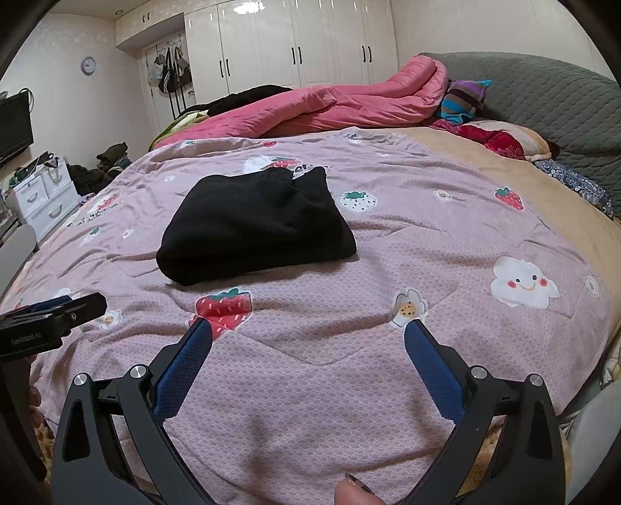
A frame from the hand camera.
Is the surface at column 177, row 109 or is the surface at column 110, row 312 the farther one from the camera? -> The surface at column 177, row 109.
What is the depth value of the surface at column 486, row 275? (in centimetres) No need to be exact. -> 18 centimeters.
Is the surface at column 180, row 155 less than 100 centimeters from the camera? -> Yes.
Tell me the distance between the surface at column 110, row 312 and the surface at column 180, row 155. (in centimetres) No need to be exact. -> 68 centimeters.
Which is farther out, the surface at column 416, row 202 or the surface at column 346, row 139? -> The surface at column 346, row 139.
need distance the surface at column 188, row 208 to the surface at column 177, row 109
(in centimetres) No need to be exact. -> 347 centimeters.
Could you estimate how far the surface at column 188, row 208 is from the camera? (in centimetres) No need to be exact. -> 24 centimeters.
